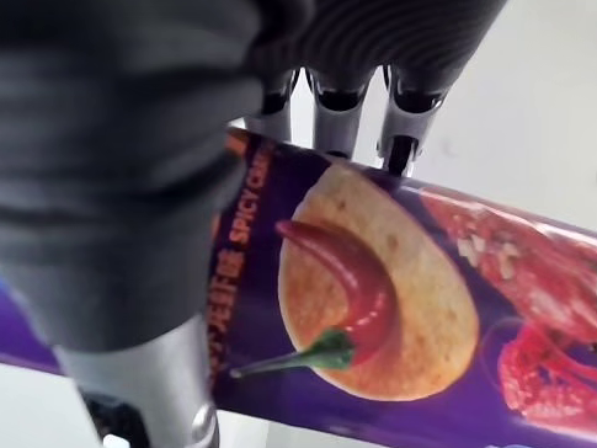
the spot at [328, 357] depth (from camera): 92 mm.
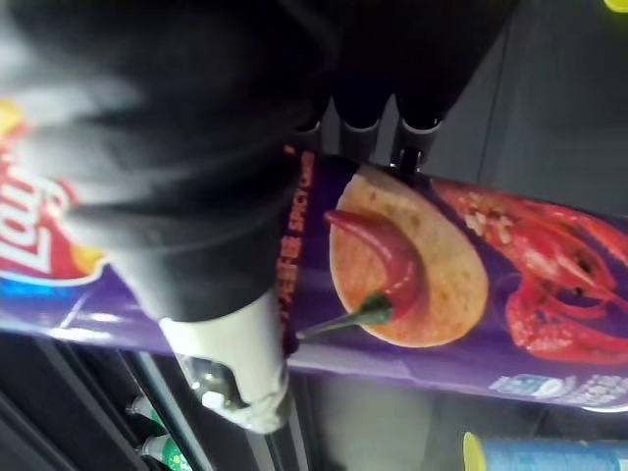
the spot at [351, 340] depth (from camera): 87 mm.
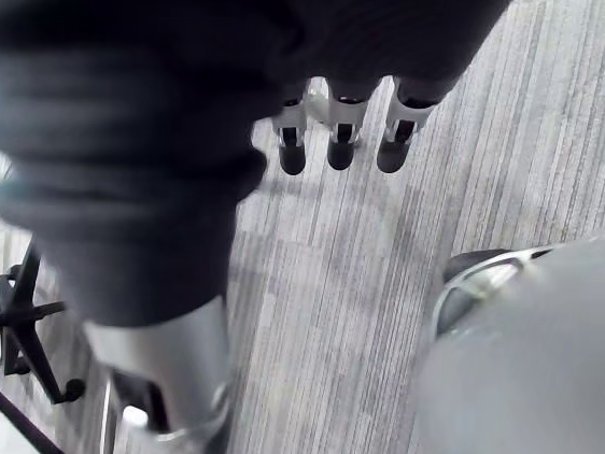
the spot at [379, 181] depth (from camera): 623 mm.
